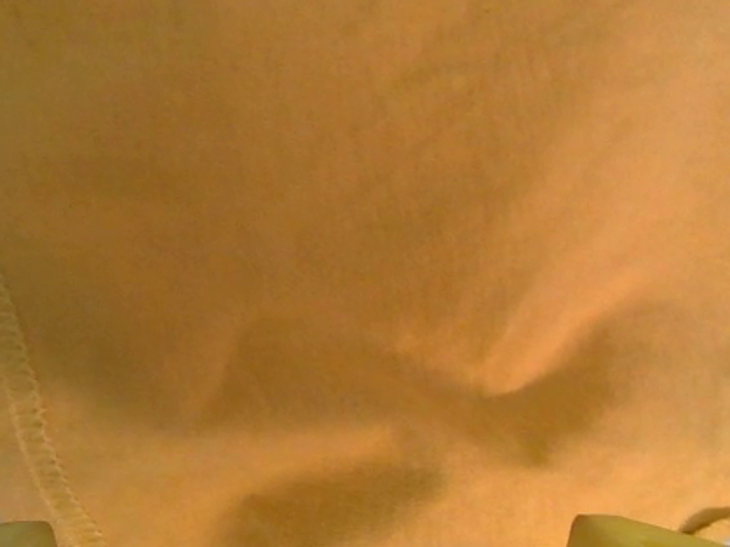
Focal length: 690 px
Seen from the camera, the spot at 662,283 lies at a depth of 191 millimetres.
Seen from the camera, the spot at 143,497 lies at a depth of 146 millimetres.
Seen from the camera, the spot at 295,417 lies at a depth of 152 millimetres.
Seen from the camera, the spot at 671,258 lies at a depth of 192 millimetres.
Seen from the camera, the spot at 166,317 lies at a depth of 142 millimetres.
